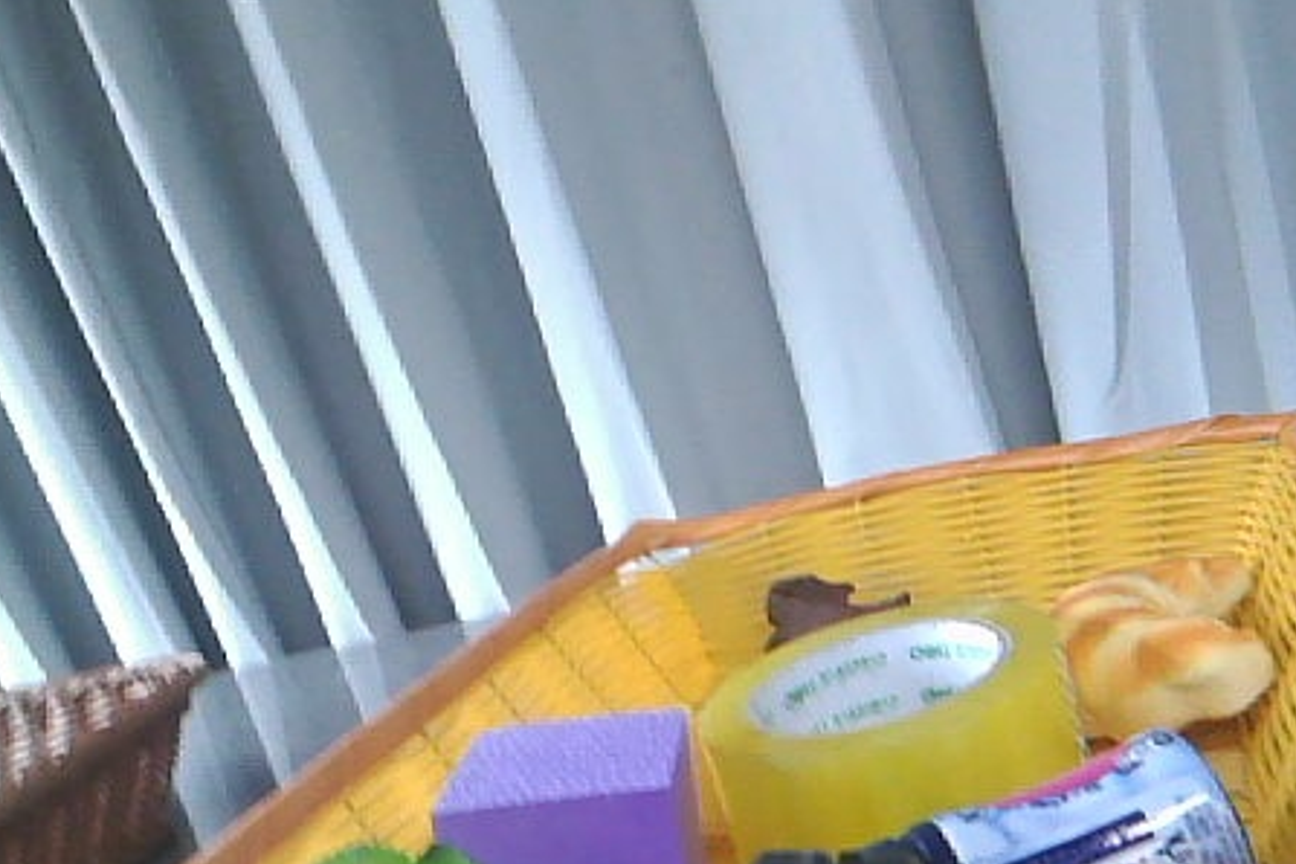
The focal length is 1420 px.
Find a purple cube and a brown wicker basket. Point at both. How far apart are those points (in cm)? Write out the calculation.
Purple cube: at (572, 813), depth: about 34.3 cm
Brown wicker basket: at (39, 784), depth: about 53.9 cm
Difference in the image plane: about 23.5 cm
Depth difference = 53.9 - 34.3 = 19.6 cm
Total distance = sqrt(difference in the image plane^2 + depth difference^2) = sqrt(23.5^2 + 19.6^2) = 30.6 cm
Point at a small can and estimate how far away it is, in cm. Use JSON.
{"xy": [1126, 856], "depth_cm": 30.2}
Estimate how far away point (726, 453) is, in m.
0.796
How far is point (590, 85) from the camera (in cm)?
72.3
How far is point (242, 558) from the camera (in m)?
0.868
